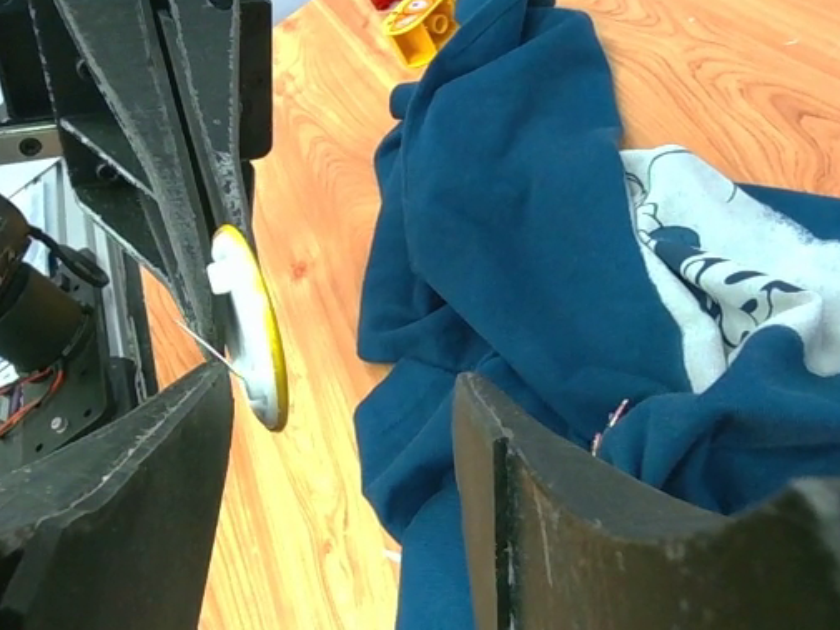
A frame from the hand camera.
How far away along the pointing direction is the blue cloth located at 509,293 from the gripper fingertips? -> About 4.8 inches
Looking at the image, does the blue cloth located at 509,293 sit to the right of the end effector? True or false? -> True
